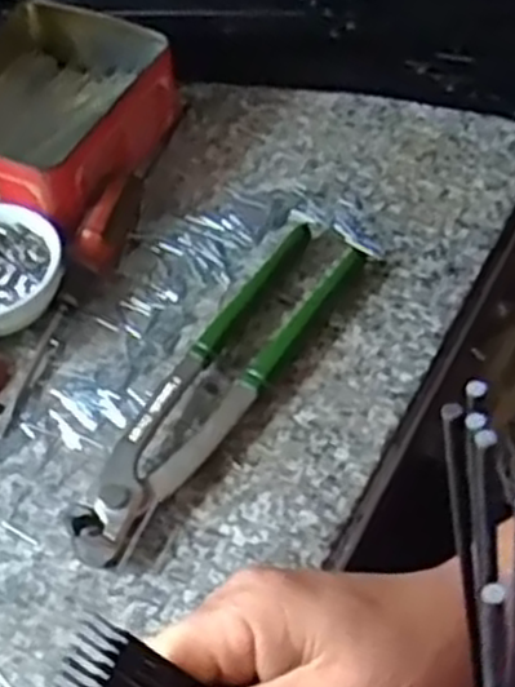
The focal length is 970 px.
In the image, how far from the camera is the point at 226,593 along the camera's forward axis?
0.288 meters

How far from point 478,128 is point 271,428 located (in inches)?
9.20

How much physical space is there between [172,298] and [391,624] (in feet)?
0.763

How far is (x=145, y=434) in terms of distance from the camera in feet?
1.350

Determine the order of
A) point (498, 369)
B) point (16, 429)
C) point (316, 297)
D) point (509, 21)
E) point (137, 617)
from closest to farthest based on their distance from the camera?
1. point (137, 617)
2. point (16, 429)
3. point (316, 297)
4. point (509, 21)
5. point (498, 369)

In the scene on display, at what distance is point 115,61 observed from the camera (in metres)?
0.565

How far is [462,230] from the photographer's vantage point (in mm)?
504

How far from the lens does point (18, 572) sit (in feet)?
1.260

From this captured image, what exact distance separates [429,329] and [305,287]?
6.4 cm

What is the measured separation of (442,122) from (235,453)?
0.250m

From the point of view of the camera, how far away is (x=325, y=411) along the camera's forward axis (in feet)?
1.419

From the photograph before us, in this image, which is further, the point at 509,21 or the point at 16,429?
the point at 509,21

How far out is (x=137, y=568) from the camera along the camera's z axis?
15.19 inches

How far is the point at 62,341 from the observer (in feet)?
1.508

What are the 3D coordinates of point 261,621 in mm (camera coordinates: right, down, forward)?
(1, 82, 283)

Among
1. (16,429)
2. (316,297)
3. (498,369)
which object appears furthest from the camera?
(498,369)

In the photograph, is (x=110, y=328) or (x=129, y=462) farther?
(x=110, y=328)

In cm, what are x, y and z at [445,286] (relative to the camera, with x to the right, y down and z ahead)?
(9.2, -2.7, 48.1)

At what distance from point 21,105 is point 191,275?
0.194 metres

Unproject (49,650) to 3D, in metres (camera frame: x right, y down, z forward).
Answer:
(-0.080, 0.118, 0.364)

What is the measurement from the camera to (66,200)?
18.63 inches

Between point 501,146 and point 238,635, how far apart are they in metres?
0.354

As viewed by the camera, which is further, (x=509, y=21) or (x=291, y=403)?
(x=509, y=21)
